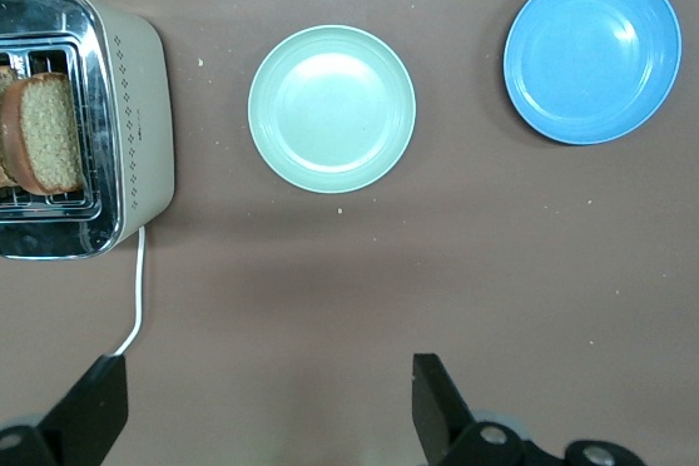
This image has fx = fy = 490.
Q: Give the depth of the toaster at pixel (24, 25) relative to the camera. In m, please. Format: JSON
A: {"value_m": 0.419}
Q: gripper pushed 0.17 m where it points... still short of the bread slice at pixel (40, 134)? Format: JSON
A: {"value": true}
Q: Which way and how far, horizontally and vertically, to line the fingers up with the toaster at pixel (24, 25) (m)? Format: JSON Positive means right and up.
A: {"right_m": -0.233, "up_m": 0.175}
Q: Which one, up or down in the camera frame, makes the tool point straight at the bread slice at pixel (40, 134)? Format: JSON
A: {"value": "up"}
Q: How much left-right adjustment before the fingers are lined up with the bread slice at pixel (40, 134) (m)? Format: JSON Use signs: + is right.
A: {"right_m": -0.214}
